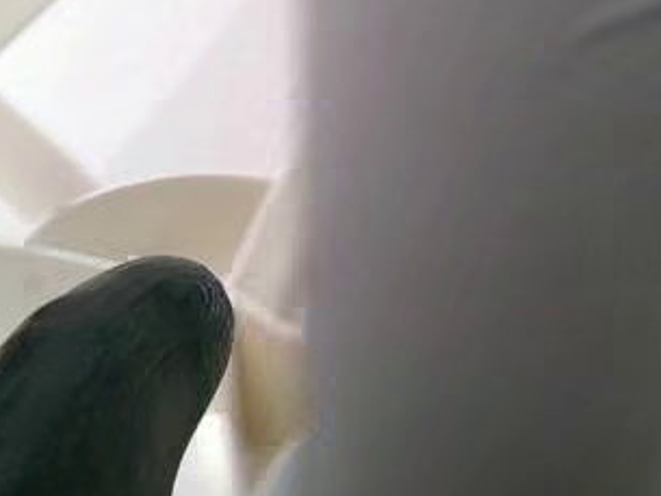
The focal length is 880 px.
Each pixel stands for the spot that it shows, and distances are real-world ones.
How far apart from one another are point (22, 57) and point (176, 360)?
17.1 centimetres

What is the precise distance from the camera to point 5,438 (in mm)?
65

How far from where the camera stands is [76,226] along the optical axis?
0.140 metres

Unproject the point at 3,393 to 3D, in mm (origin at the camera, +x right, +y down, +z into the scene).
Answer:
(-25, 11, 70)

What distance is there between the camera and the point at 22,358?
7.4 cm

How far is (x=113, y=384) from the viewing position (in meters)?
0.073

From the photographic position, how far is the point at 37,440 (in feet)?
0.215

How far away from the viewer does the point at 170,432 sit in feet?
0.272

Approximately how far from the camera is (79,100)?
0.702 ft

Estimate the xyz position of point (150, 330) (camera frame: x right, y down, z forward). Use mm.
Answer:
(-16, 7, 80)

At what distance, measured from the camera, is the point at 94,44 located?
235 mm

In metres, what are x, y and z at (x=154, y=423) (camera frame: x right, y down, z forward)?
(-0.015, 0.015, 0.079)

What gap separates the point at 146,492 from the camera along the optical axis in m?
0.078
